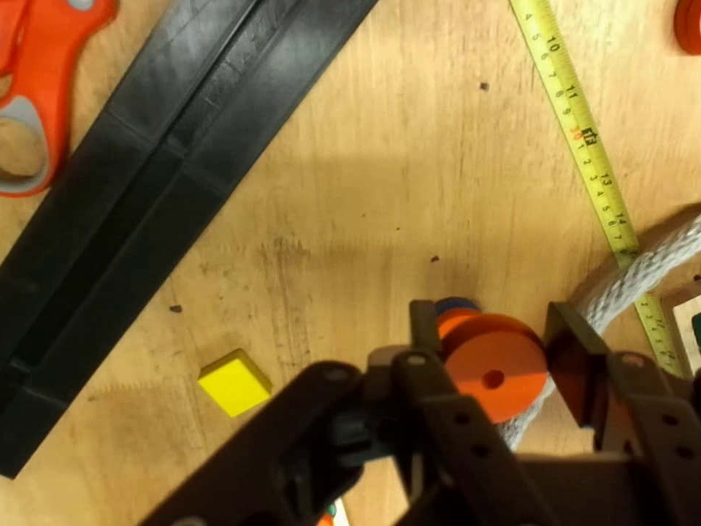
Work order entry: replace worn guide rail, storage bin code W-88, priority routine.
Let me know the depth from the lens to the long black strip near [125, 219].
27.0 centimeters.

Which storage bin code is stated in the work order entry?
W-88

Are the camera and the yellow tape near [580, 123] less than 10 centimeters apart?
No.

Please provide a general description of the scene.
A black gripper is positioned above a light wooden surface, with a round orange object between its jaws. Around it lie a long black grooved piece, a small yellow block, a yellow measuring tape, a pale rope and part of an orange-handled tool that resembles scissors. Other items are only partly visible at the edges.

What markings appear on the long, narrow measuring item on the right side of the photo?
It bears printed numbers and graduation lines along its length.

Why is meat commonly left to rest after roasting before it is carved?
Resting helps the meat retain more of its juices when it is carved.

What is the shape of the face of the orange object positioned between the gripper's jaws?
Round, with a central hole

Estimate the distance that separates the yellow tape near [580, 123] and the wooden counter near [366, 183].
11.2 centimeters.

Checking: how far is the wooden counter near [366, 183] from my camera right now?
27.4 centimeters.

